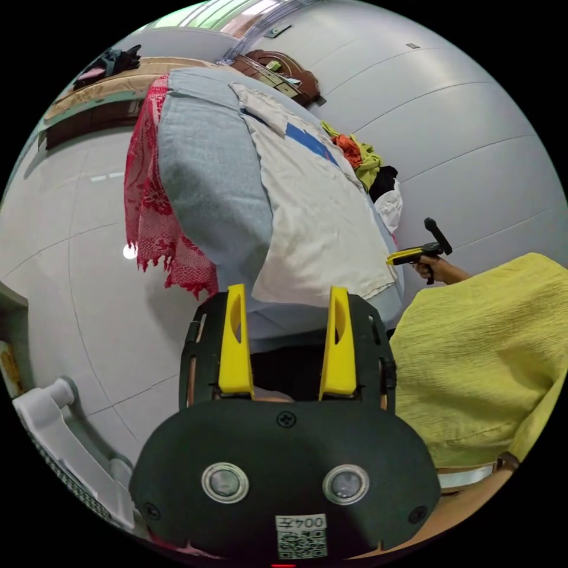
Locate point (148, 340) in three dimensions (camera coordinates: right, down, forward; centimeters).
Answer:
(-71.6, 26.3, 65.5)

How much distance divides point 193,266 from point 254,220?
0.157 meters

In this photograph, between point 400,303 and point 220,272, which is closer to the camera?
point 220,272

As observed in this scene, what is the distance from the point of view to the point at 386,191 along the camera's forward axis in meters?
0.759

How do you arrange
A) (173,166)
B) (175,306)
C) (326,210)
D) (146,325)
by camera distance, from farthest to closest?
(175,306)
(146,325)
(326,210)
(173,166)

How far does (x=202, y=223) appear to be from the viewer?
0.170 m

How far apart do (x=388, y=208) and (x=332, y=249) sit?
2.688 feet

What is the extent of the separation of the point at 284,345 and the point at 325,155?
667 millimetres

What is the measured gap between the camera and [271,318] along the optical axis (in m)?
0.362

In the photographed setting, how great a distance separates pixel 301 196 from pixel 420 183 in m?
1.276

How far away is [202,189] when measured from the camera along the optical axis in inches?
5.69

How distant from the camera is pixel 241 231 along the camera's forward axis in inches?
6.81

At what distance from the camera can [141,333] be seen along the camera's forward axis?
2.086ft

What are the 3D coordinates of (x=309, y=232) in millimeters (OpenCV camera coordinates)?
(31, -82, 232)

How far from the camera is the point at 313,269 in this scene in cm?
21.5

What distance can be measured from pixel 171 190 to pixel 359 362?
23.2 cm

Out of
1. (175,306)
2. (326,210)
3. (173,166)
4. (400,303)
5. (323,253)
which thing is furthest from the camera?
(175,306)

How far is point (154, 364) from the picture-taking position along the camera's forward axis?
638 mm

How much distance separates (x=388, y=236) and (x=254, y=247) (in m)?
0.839

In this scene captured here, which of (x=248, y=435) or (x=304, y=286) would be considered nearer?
(x=248, y=435)

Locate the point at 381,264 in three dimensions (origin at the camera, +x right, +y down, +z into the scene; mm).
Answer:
(293, -77, 466)

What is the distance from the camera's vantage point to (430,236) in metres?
0.928

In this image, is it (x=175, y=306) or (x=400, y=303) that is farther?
(x=175, y=306)
